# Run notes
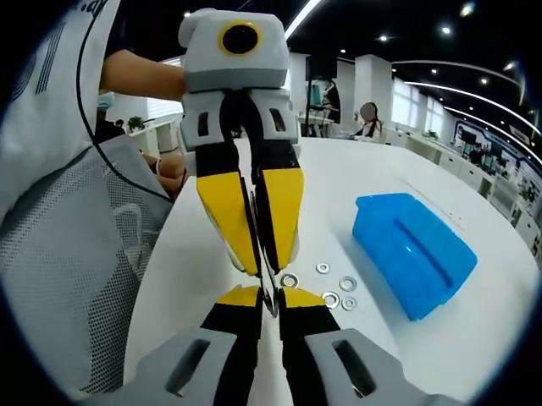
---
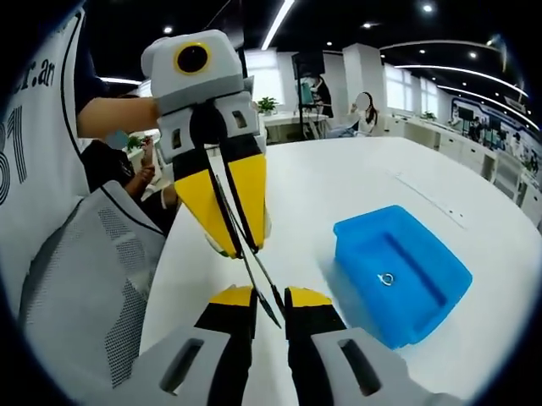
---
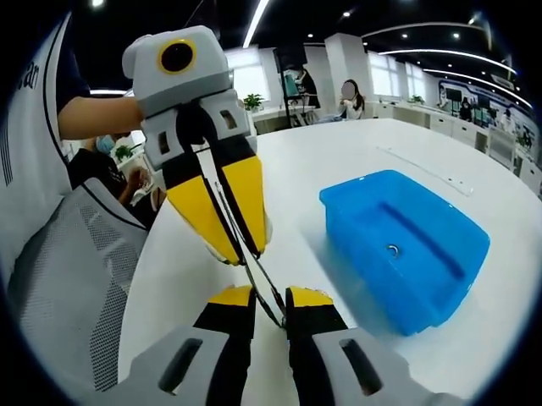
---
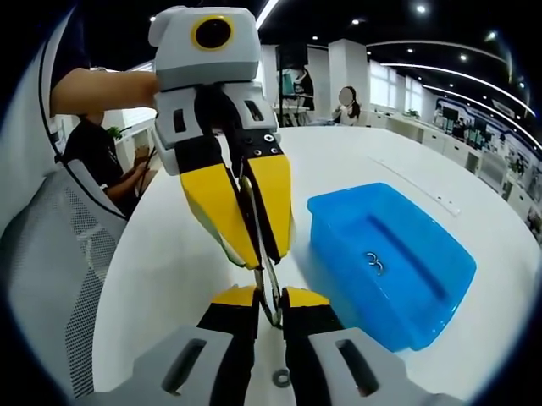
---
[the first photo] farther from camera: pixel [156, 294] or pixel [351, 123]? pixel [351, 123]
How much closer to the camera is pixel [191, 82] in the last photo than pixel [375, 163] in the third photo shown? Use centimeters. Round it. 24
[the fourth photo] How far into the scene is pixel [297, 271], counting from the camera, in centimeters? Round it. 17
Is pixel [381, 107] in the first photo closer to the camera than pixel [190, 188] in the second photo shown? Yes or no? no
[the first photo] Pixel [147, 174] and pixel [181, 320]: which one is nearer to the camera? pixel [181, 320]
